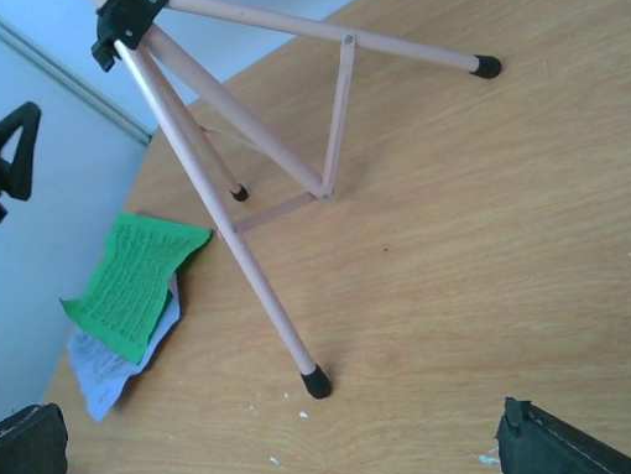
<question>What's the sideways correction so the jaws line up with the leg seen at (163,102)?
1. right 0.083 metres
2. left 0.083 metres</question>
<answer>2</answer>
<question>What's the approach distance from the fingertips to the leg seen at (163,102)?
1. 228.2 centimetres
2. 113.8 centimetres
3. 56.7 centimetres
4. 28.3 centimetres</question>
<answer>4</answer>
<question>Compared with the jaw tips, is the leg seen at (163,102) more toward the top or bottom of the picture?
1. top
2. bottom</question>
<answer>1</answer>
